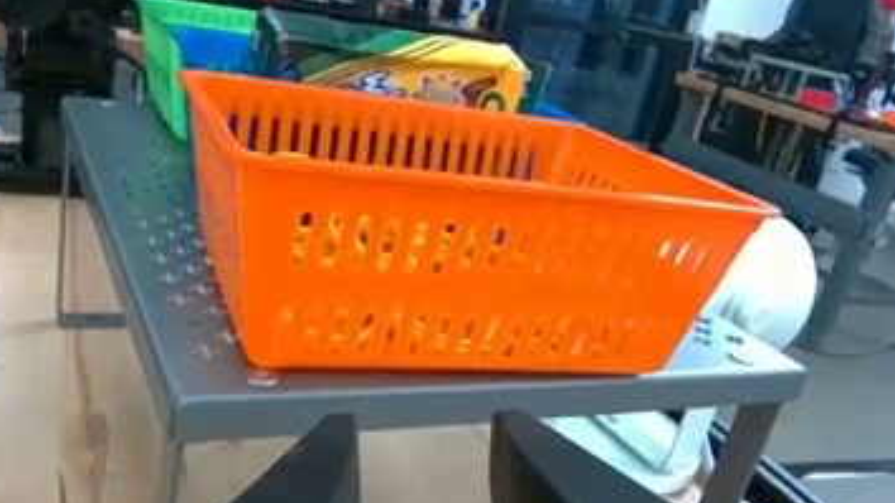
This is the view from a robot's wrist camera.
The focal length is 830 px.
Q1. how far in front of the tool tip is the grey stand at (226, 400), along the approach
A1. 8.0 centimeters.

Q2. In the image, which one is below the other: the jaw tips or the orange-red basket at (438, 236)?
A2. The jaw tips.

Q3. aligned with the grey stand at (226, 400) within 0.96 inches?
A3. No.

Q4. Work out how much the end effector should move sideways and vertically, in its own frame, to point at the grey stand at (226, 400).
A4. 4.3 centimeters to the left, 3.0 centimeters down.

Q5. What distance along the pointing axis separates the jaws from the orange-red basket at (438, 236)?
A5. 10.5 centimeters.

